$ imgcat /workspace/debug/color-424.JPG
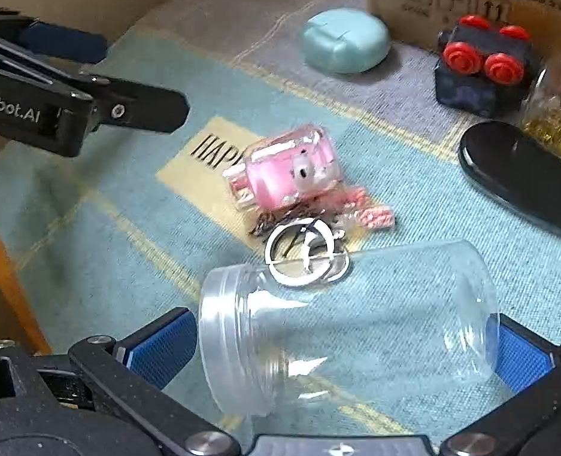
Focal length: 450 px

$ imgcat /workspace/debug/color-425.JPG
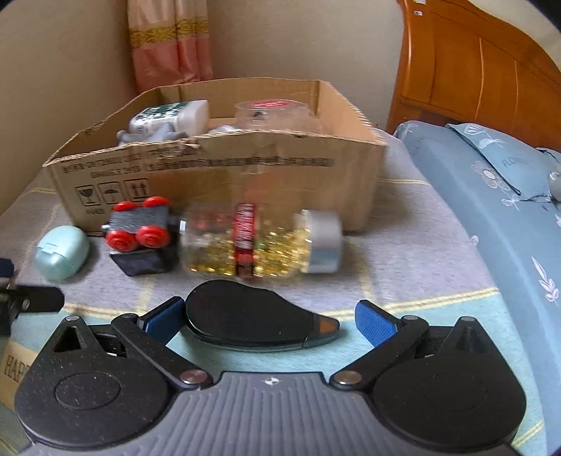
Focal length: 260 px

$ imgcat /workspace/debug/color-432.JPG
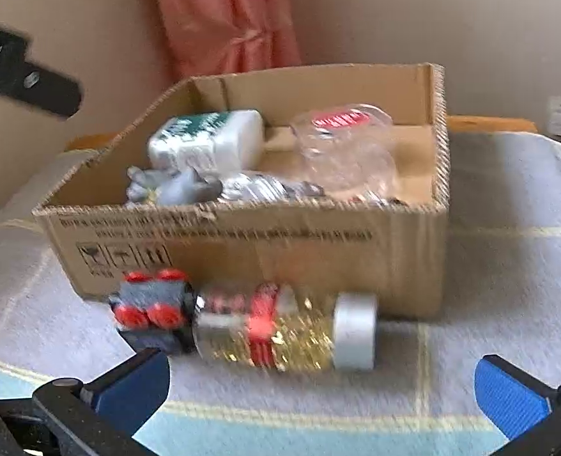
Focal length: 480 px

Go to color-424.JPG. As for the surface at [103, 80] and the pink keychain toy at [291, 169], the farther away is the pink keychain toy at [291, 169].
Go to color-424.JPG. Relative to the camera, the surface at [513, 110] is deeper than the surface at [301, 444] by 15.4 centimetres.
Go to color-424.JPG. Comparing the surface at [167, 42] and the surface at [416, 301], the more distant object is the surface at [167, 42].
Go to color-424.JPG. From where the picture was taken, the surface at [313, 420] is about 15.2 centimetres away.
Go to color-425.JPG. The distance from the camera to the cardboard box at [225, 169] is 15.2 centimetres.
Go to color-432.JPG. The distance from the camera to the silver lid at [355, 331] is 21.9 centimetres.
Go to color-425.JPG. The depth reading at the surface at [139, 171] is 15.0 centimetres.
